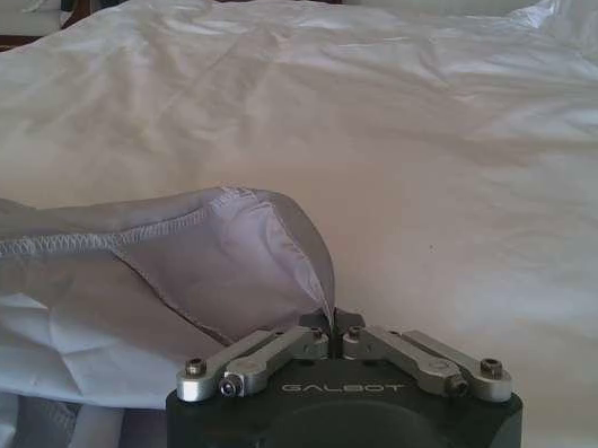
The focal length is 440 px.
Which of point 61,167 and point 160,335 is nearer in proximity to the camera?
point 160,335

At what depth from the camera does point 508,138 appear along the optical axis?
0.456 meters

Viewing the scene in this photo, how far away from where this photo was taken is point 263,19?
1.022m

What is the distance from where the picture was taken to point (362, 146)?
17.30 inches

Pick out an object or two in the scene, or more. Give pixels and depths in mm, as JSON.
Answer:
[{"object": "clothes", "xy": [175, 273], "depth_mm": 256}]

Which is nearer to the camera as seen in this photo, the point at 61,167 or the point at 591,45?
the point at 61,167

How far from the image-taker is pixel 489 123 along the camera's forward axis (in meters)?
0.493

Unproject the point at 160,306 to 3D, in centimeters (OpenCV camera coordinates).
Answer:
(-7.0, 4.2, 22.4)

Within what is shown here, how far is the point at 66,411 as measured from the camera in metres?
0.195

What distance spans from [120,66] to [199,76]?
0.507 ft

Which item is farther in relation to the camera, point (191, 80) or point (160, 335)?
point (191, 80)

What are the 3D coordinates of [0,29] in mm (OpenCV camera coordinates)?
(-1734, -1130, 2559)

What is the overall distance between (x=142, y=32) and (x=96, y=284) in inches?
33.40

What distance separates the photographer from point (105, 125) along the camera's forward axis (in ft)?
1.551

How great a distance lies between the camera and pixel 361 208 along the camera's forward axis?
0.351 metres

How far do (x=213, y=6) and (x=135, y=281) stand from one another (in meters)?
1.140

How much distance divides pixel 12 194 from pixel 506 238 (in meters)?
0.387

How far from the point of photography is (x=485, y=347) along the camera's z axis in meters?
0.241
